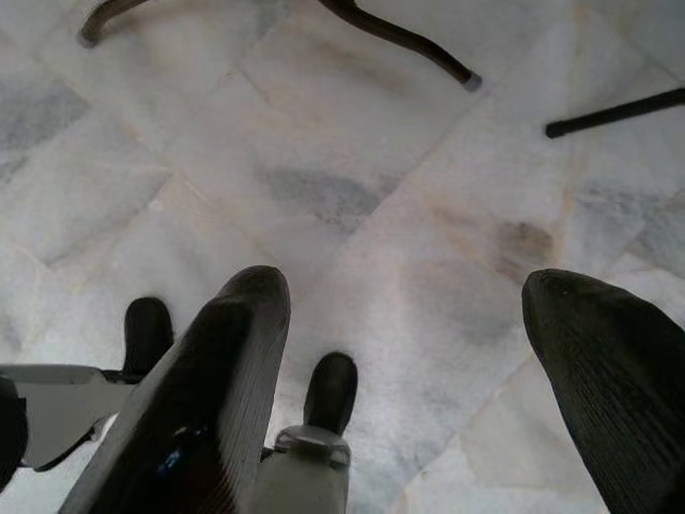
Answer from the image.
Need depth of point [374, 411] from the camera.
Answer: 0.643 m.
Distance from point [156, 184] to point [560, 124]?
Answer: Approximately 0.632 m.
Tell me the distance from the viewpoint to point [385, 193].
Answer: Somewhere near 0.668 m.
How far is point [444, 320] from me, looking through this camera?
Answer: I'd estimate 0.649 m.
How far does the camera sit from point [118, 123]?
Answer: 0.697 m or so.
does the camera sit more than 0.3 m from point [156, 184]
Write 1 for yes and 0 for no.
Answer: 1
How far is point [385, 193] from point [498, 75]?
Answer: Straight line: 0.260 m.
